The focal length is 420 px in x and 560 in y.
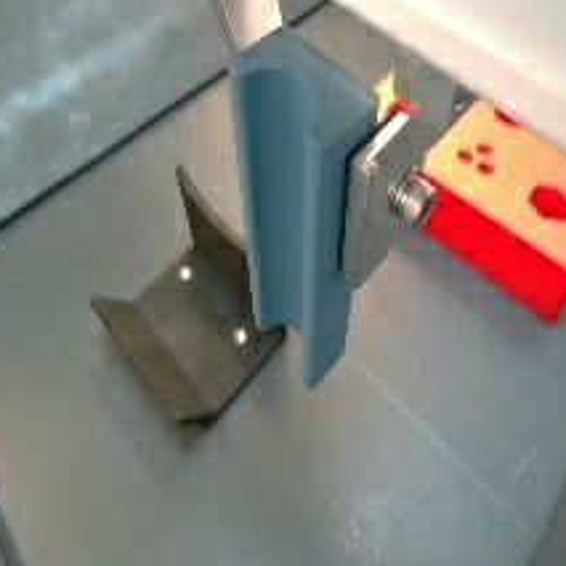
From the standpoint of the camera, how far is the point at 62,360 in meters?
0.355

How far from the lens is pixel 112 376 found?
1.130 ft

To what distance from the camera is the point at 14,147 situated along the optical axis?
1.458ft

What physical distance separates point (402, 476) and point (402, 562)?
0.139 feet

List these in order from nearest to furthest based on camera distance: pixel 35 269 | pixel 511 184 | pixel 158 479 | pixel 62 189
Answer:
pixel 158 479
pixel 511 184
pixel 35 269
pixel 62 189

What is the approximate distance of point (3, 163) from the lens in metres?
0.439

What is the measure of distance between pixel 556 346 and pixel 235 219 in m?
0.301

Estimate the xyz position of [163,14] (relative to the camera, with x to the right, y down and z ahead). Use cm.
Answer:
(-14.8, -25.0, 52.0)

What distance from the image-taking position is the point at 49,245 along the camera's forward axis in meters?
0.422

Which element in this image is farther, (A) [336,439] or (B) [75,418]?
(B) [75,418]

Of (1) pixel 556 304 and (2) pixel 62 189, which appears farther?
(2) pixel 62 189

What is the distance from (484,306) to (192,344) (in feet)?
0.822

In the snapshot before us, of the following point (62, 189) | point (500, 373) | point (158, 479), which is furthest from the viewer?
point (62, 189)

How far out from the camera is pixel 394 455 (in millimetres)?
296

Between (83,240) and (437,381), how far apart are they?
13.77 inches

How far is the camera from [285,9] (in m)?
0.600

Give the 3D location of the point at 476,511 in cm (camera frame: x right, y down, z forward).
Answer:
(13.2, 11.7, 27.4)

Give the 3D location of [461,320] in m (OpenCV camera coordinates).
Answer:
(0.152, 0.024, 0.348)

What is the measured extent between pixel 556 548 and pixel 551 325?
14.5 centimetres

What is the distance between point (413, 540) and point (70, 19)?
520mm

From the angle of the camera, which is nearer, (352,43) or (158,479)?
(158,479)

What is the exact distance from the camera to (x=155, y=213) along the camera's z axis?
0.435m

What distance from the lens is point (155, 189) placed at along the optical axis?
1.484ft
